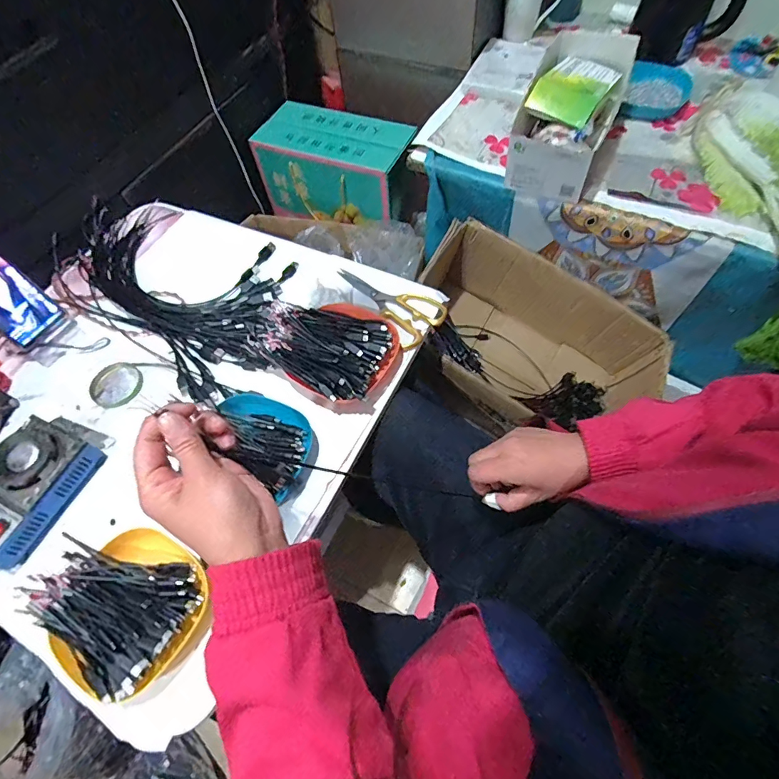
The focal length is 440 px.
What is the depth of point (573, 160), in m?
0.64
